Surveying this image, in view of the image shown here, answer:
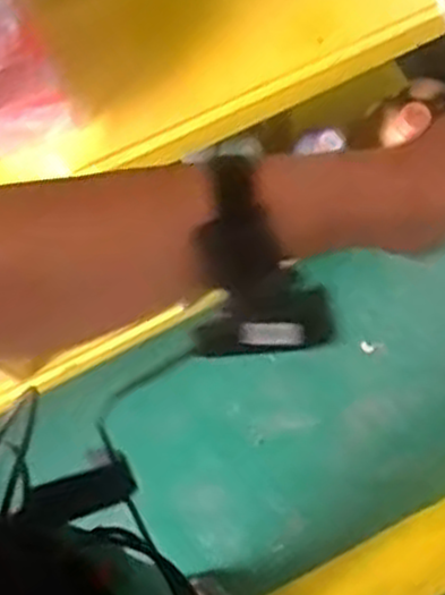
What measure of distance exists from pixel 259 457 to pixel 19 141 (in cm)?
80.8

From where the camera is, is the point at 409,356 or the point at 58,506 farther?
the point at 409,356

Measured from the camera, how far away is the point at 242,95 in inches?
31.44

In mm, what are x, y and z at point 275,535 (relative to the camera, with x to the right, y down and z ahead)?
(83, 357, 1387)

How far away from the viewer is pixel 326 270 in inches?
59.24

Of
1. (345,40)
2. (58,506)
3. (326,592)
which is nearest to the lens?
(58,506)

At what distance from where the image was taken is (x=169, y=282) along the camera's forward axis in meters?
0.429

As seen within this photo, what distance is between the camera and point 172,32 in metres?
0.835

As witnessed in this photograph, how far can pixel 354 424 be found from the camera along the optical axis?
1.456 meters

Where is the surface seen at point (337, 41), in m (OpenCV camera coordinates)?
(0.105, -0.234, 0.794)

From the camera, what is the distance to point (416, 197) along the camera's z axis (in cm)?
40.5

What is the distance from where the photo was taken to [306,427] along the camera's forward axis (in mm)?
1406

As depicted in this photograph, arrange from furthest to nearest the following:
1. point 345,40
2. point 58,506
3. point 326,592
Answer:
point 326,592
point 345,40
point 58,506

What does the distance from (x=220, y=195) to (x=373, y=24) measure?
1.505ft

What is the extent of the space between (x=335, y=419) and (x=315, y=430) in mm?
41

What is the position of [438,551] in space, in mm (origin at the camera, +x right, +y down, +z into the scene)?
(334, 388, 1397)

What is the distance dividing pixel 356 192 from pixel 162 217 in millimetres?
89

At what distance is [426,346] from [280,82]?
859 millimetres

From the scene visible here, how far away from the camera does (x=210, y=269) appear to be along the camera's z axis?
16.57 inches

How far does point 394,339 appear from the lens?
5.092 ft

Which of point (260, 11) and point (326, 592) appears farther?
point (326, 592)

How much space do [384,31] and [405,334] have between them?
83.6cm
